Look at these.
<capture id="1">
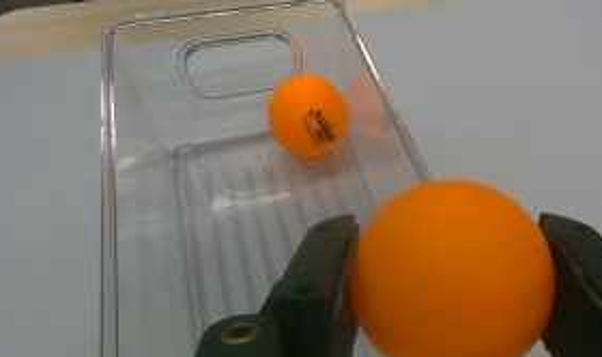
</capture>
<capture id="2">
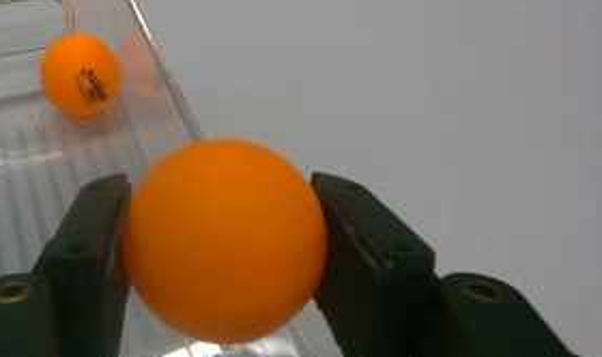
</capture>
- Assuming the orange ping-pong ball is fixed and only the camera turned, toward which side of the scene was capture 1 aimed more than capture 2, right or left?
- Left.
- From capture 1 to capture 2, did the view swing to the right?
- Yes.
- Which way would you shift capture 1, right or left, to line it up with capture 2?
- Left.
